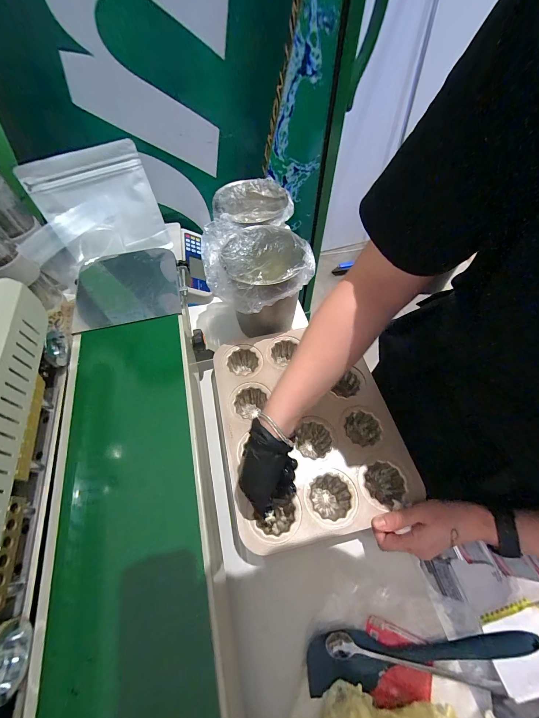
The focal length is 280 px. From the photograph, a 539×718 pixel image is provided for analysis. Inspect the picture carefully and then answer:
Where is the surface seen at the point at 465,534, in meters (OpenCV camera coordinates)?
(0.231, 0.208, 0.331)

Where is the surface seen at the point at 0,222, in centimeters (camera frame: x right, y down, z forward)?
(-49.0, -24.8, 49.8)

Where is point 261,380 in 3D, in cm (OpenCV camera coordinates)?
(-1.4, 3.7, 46.5)

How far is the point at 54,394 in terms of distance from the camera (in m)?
0.347

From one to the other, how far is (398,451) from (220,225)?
44.2 centimetres

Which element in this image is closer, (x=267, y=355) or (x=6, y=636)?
(x=6, y=636)

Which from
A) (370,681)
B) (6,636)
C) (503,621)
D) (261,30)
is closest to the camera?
(6,636)

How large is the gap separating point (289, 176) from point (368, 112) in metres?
1.036

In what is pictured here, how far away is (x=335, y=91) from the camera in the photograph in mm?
565

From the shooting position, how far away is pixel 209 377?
0.522 meters

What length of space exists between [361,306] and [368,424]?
22.6 cm

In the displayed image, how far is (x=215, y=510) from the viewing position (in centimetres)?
42.6

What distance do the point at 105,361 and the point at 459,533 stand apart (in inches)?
38.69

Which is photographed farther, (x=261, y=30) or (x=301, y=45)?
(x=261, y=30)

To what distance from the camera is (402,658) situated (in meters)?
0.320

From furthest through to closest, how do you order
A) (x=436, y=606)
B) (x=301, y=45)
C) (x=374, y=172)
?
1. (x=374, y=172)
2. (x=301, y=45)
3. (x=436, y=606)

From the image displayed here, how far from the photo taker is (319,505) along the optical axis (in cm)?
41.1

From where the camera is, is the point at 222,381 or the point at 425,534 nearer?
the point at 425,534

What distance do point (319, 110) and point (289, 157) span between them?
0.097 meters

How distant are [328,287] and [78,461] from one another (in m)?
1.476

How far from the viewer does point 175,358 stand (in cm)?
106.7

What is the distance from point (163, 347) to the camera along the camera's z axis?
101.7 centimetres

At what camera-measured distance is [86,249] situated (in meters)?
0.547
